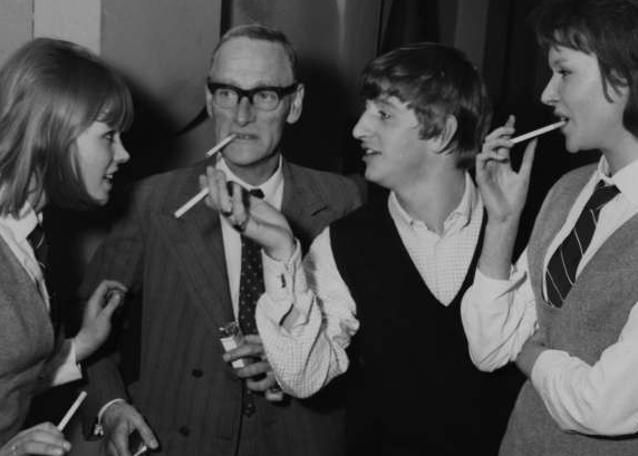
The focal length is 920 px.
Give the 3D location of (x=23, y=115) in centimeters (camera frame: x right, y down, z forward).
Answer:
(-57, -22, 178)

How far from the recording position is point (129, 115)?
200 centimetres

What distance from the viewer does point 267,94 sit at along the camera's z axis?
7.80 feet

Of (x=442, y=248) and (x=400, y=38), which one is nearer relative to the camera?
(x=442, y=248)

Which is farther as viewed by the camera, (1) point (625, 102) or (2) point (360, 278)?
(2) point (360, 278)

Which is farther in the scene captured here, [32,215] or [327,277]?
[327,277]

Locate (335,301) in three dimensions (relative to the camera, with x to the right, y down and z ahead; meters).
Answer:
(0.04, 0.18, 2.22)

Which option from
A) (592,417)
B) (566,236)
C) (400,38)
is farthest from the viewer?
(400,38)

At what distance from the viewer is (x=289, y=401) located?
2.27 m

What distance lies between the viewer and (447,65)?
7.72 feet

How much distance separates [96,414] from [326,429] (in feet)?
1.89

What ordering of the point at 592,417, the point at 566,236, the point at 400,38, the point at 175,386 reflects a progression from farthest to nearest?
the point at 400,38 → the point at 175,386 → the point at 566,236 → the point at 592,417

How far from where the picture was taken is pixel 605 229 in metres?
1.77

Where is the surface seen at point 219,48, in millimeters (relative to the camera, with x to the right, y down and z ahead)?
(-264, -475, 2433)

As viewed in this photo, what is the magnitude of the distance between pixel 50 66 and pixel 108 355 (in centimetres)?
79

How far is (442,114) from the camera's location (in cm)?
230

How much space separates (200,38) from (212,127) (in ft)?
1.22

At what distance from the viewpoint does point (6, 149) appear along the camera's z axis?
175 centimetres

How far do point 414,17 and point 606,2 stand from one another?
3.20m

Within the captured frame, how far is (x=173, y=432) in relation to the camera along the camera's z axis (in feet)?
7.35

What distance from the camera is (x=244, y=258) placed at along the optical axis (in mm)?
2306

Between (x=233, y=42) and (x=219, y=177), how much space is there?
0.70m

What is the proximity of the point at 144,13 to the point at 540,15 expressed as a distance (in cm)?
129
